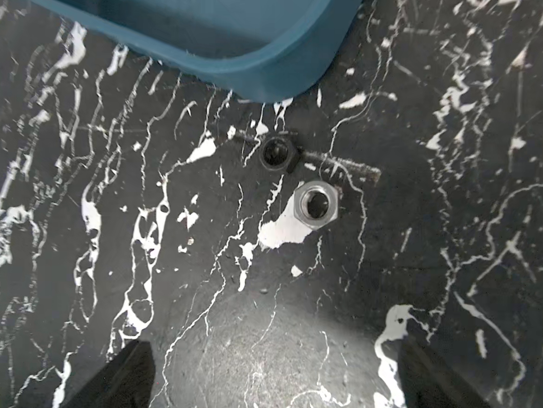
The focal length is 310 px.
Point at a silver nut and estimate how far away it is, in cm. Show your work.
Position in the image: (315, 197)
Edges: (294, 204), (338, 204)
Apparent size = 338 - 294 = 44 px
Real size ≈ 2.4 cm
Depth = focal length * real size / apparent size = 310 * 2.4 / 44 = 16.9 cm
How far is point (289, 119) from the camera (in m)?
0.192
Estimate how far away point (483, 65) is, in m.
0.162
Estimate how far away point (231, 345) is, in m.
0.178
